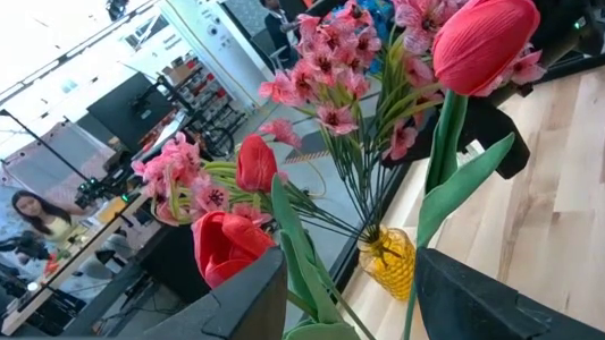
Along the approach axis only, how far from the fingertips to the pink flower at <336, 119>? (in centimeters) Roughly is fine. 19
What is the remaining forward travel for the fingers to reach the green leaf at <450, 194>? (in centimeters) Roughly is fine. 8
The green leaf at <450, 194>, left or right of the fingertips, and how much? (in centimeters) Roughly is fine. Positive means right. 6
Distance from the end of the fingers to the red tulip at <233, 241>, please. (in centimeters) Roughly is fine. 5
